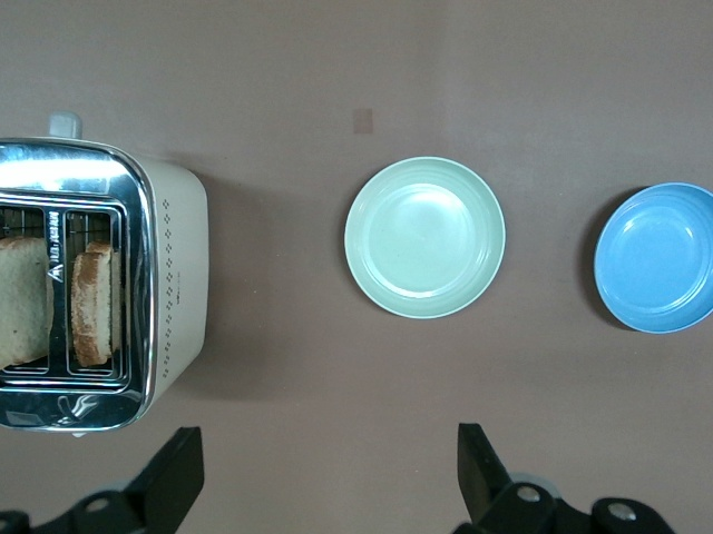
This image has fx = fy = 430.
the on-screen vertical direction for getting the slice near x=26, y=286 to the toaster near x=72, y=194 is up
Keeping the gripper fixed, to line up with it the slice near x=26, y=286 would have to be pushed in this view to the right.
the way the toaster near x=72, y=194 has to move sideways to be horizontally centred in the shot: right.
